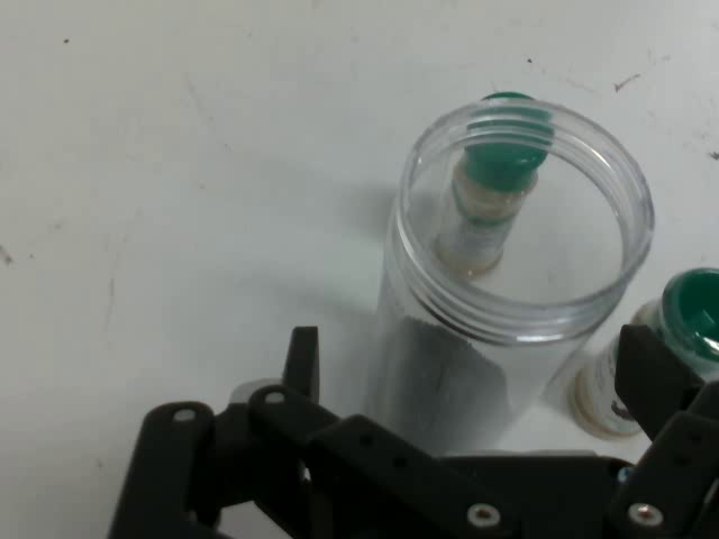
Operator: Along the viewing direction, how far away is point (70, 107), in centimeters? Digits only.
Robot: 39.5
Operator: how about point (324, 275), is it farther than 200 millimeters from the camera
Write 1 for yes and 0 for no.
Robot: 1
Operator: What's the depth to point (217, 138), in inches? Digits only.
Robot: 15.2
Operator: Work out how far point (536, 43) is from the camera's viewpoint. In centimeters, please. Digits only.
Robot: 42.8
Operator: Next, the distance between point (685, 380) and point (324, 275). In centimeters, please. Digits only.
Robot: 21.6
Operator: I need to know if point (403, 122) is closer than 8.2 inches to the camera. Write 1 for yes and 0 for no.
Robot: 0
